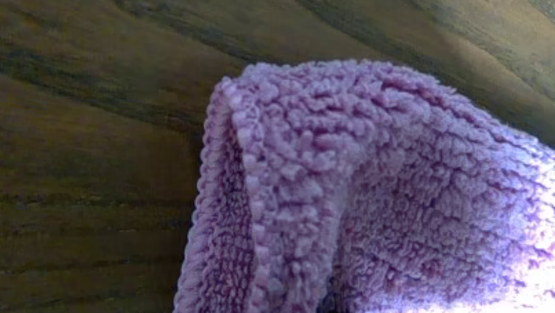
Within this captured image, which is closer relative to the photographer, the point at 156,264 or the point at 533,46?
the point at 156,264

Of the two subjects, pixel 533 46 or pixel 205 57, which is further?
pixel 533 46

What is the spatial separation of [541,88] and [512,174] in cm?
5.0

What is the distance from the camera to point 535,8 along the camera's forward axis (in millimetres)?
114

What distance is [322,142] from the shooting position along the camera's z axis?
0.243ft

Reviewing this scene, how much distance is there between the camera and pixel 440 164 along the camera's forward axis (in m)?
0.085

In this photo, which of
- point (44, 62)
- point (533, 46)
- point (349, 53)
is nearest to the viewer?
point (44, 62)

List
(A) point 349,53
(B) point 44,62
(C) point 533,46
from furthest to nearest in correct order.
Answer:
1. (C) point 533,46
2. (A) point 349,53
3. (B) point 44,62

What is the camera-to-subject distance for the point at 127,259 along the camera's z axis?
7.6 centimetres

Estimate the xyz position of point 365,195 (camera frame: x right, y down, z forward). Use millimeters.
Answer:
(17, 7, 84)

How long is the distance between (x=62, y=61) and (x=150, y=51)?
0.012 meters

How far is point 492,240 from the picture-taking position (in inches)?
3.71

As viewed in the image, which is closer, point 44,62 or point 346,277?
point 44,62

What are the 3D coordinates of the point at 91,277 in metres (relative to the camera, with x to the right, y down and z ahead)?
(-0.030, 0.020, 0.074)

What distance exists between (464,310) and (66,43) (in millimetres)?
100

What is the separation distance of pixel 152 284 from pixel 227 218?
0.019m

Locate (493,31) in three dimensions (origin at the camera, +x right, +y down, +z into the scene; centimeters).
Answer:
(5.4, -3.1, 10.8)

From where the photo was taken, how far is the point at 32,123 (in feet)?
0.213

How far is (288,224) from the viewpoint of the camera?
0.071m

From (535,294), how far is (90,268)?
10.0cm

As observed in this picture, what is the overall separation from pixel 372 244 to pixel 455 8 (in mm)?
57

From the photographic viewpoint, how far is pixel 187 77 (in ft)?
0.243

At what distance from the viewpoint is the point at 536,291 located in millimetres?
105
